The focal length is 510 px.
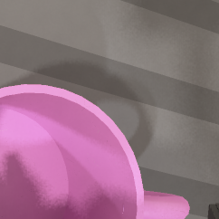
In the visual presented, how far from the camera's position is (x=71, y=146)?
24.0 centimetres

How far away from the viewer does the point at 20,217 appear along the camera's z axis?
0.249m

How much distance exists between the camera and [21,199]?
0.249 metres

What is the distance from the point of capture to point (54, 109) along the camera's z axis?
21.4 cm

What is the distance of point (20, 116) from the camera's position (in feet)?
0.827

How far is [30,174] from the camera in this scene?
0.827 feet

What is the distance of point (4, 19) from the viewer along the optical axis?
0.256 meters

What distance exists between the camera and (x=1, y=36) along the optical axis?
0.254 m
